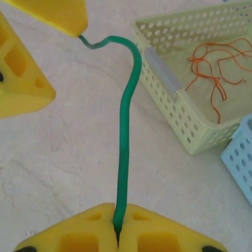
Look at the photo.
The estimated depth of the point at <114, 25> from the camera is 0.51 m.
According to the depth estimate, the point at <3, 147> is 0.33 m from the camera.
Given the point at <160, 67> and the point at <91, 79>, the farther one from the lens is the point at <91, 79>.
